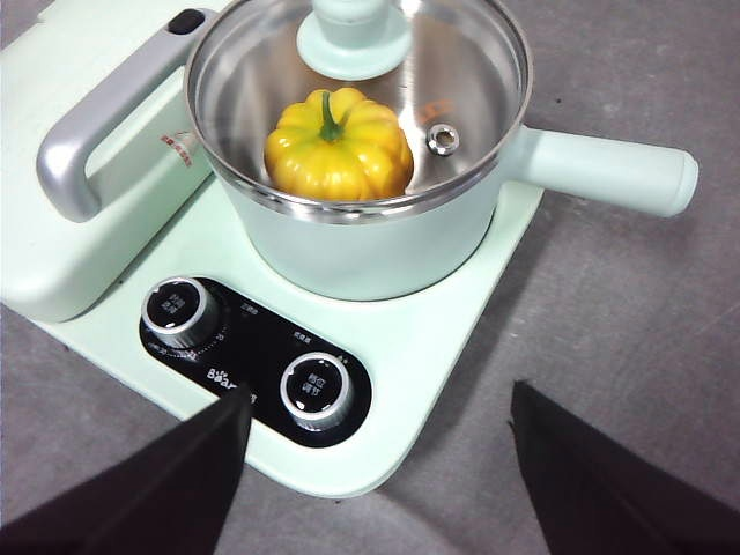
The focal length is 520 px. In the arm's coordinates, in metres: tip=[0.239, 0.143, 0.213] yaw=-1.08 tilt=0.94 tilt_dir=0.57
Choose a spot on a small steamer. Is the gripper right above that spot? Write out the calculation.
Small steamer: at (370, 248)
Where the gripper would land: (412, 517)
Gap right in the image ~ -0.011 m
Gap up in the image ~ 0.093 m
Image right, in the arm's axes = (cos(yaw), sin(yaw)) = (cos(-1.08), sin(-1.08)) = (0.471, -0.882)
Image up, in the arm's axes = (-sin(yaw), cos(yaw)) = (0.882, 0.471)
Move = gap right * image right + gap up * image up = -0.011 * (0.471, -0.882) + 0.093 * (0.882, 0.471) = (0.077, 0.054) m
New position = tip + move = (0.239, 0.143) + (0.077, 0.054) = (0.316, 0.197) m
Length of the move = sqrt(0.077**2 + 0.054**2) = 0.094 m
Lined up (within 0.02 m)? 0.094 >= 0.02, so no
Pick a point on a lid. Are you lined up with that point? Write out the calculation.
Lid: at (360, 69)
Where the gripper would land: (412, 517)
Gap right in the image ~ -0.012 m
Gap up in the image ~ 0.146 m
Image right, in the arm's axes = (cos(yaw), sin(yaw)) = (cos(-1.08), sin(-1.08)) = (0.471, -0.882)
Image up, in the arm's axes = (-sin(yaw), cos(yaw)) = (0.882, 0.471)
Move = gap right * image right + gap up * image up = -0.012 * (0.471, -0.882) + 0.146 * (0.882, 0.471) = (0.123, 0.079) m
New position = tip + move = (0.239, 0.143) + (0.123, 0.079) = (0.362, 0.222) m
Length of the move = sqrt(0.123**2 + 0.079**2) = 0.146 m
Lined up (within 0.02 m)? 0.146 >= 0.02, so no
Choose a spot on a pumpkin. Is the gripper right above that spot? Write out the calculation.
Pumpkin: at (338, 143)
Where the gripper would land: (412, 517)
Gap right in the image ~ -0.030 m
Gap up in the image ~ 0.160 m
Image right, in the arm's axes = (cos(yaw), sin(yaw)) = (cos(-1.08), sin(-1.08)) = (0.471, -0.882)
Image up, in the arm's axes = (-sin(yaw), cos(yaw)) = (0.882, 0.471)
Move = gap right * image right + gap up * image up = -0.030 * (0.471, -0.882) + 0.160 * (0.882, 0.471) = (0.127, 0.102) m
New position = tip + move = (0.239, 0.143) + (0.127, 0.102) = (0.366, 0.245) m
Length of the move = sqrt(0.127**2 + 0.102**2) = 0.163 m
Lined up (within 0.02 m)? 0.163 >= 0.02, so no
